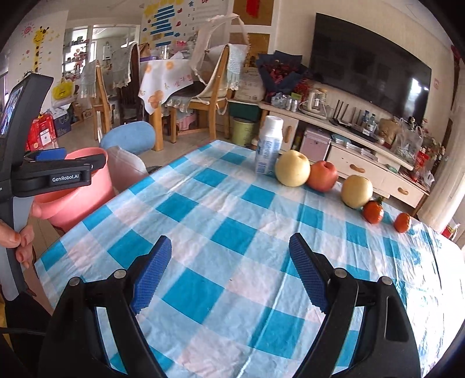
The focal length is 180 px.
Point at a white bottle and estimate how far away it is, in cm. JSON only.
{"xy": [270, 138], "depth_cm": 36.2}
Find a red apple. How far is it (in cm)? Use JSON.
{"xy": [323, 172], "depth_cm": 35.8}
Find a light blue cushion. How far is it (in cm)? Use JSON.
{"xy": [134, 137], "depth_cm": 61.5}
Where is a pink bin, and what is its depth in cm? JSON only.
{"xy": [92, 197], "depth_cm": 26.0}
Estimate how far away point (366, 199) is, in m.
0.316
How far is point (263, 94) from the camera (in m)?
1.370
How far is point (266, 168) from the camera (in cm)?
40.8
